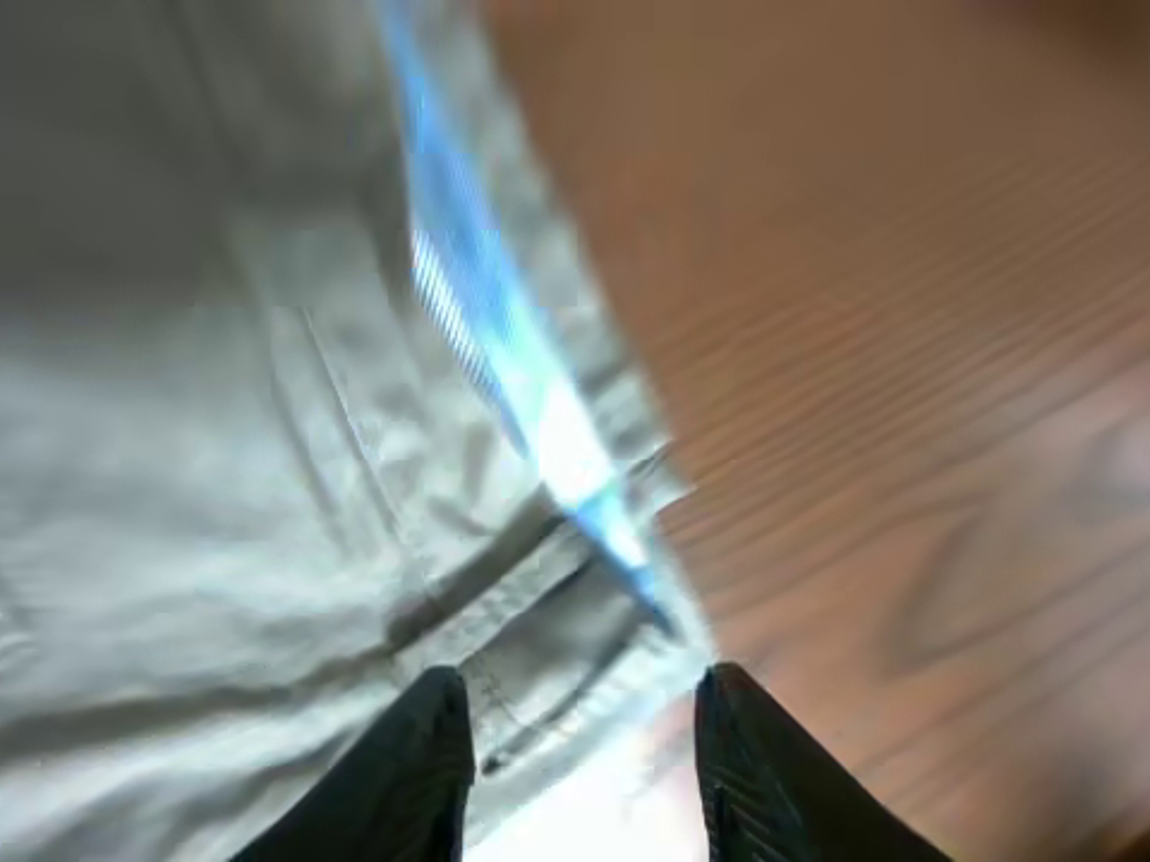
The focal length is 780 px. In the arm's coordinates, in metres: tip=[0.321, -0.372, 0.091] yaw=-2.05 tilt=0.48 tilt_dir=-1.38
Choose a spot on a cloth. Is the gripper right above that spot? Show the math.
Cloth: pixel (180, 511)
Where the gripper would land: (417, 502)
Offset right in the picture ≈ -0.052 m
Offset up in the picture ≈ 0.002 m
Picture right, in the arm's axes = (cos(yaw), sin(yaw)) = (cos(-2.05), sin(-2.05)) = (-0.461, -0.887)
Picture up, in the arm's axes = (-sin(yaw), cos(yaw)) = (0.887, -0.461)
Move = offset right × picture right + offset up × picture up = -0.052 × (-0.461, -0.887) + 0.002 × (0.887, -0.461) = (0.026, 0.045) m
New position = tip + move = (0.321, -0.372) + (0.026, 0.045) = (0.347, -0.327) m
Distance to move = √(0.026² + 0.045²) = 0.052 m
Lined up (within 0.02 m)? 0.052 ≥ 0.02, so no
